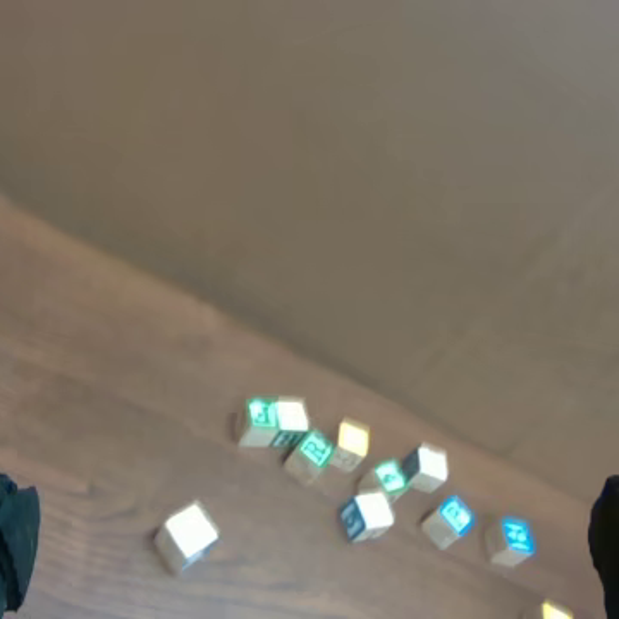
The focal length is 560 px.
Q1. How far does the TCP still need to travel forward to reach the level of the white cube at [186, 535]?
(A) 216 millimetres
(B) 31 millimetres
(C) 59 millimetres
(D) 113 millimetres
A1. (A)

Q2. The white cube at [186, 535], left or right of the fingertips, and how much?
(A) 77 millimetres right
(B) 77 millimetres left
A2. (B)

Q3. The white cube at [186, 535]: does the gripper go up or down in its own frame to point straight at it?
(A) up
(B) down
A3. (B)

